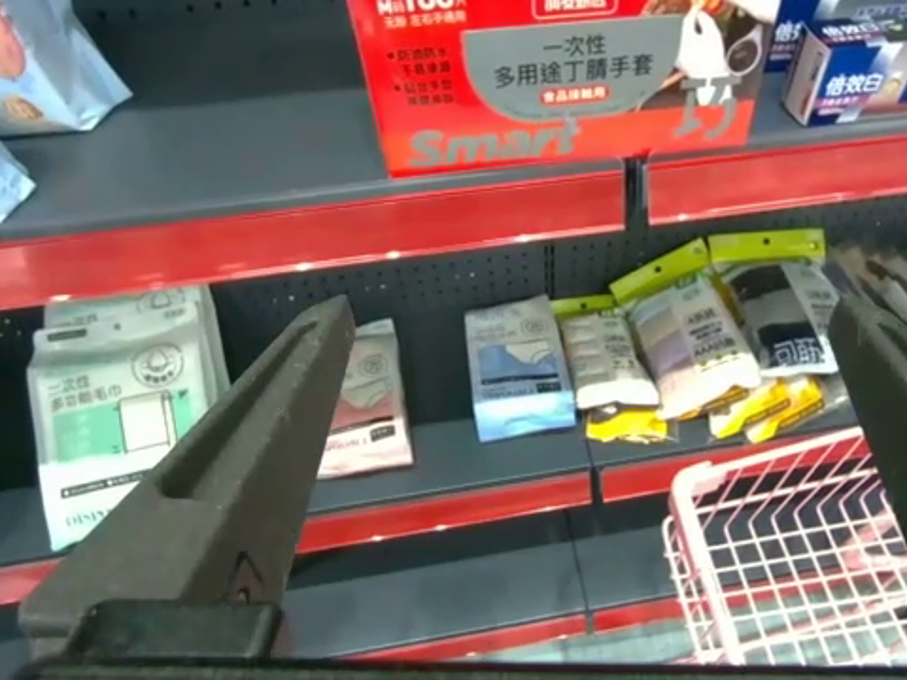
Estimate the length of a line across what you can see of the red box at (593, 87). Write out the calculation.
Real span ≈ 22.5 cm
Opposite edges: (369, 87), (758, 87)
Span in pixels = 758 - 369 = 389 px
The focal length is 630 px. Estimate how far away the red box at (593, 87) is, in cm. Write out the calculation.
Distance = focal length · real span / span in pixels = 630 · 22.5 / 389 = 36.4 cm
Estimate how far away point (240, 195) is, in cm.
37.6
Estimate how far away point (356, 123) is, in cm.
43.6
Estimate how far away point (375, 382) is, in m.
0.75
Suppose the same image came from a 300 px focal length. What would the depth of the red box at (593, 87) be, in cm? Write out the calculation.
Distance = focal length · real span / span in pixels = 300 · 22.5 / 389 = 17.4 cm
